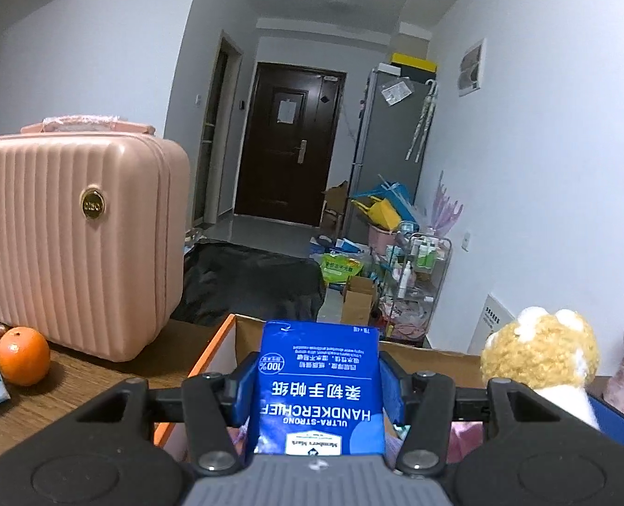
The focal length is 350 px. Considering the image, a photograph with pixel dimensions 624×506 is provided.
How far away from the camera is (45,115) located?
2.210 metres

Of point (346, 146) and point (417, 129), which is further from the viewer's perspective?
point (346, 146)

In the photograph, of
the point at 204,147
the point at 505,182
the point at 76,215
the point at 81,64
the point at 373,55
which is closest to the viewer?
the point at 76,215

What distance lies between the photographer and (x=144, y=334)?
12.68 inches

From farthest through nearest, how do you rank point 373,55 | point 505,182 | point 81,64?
point 373,55
point 81,64
point 505,182

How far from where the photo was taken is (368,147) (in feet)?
8.902

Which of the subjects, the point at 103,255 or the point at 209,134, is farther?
the point at 209,134

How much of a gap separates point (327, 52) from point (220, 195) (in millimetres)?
2314

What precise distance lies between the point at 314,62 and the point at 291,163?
140.9cm

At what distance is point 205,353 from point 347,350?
0.571 ft

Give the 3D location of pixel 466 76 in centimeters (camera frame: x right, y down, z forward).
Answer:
(95.5, -112.8, 183.5)

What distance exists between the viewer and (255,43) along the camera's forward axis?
156.42 inches

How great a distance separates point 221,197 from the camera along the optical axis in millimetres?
4178

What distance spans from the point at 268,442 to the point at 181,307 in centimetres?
107.4

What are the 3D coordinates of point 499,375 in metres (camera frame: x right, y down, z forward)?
(0.100, 0.064, 0.157)

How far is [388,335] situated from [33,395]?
75.51 inches

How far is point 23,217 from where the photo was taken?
0.263 m

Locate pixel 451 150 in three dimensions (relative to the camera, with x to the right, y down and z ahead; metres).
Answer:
(0.895, -0.672, 2.060)

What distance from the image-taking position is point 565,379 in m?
0.130

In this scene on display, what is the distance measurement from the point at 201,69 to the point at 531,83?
2.568 metres

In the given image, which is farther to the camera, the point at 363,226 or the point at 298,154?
the point at 298,154

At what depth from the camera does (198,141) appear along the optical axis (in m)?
3.070

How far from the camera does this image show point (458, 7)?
6.701ft
